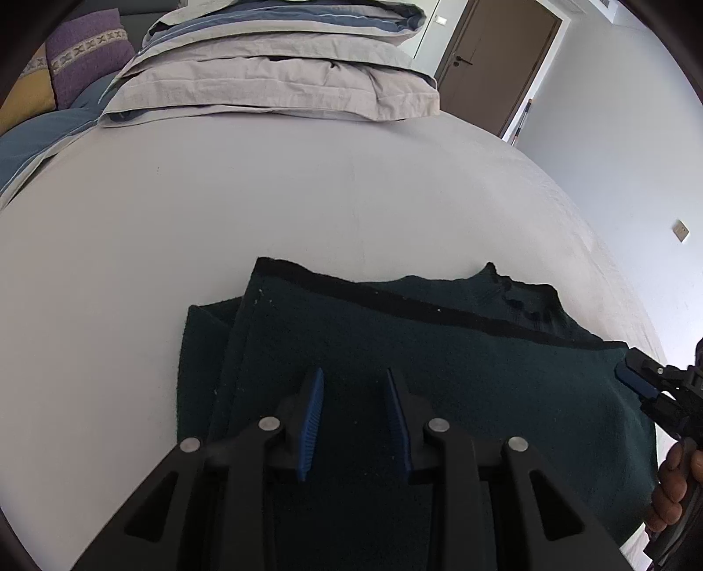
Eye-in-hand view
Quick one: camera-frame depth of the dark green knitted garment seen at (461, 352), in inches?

6.1 in

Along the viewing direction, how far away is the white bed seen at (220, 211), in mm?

195 mm

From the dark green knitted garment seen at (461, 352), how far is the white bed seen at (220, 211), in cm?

20.8 cm

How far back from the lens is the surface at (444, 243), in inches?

9.5 in

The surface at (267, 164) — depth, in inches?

10.1 in

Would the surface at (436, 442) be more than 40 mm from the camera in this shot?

yes

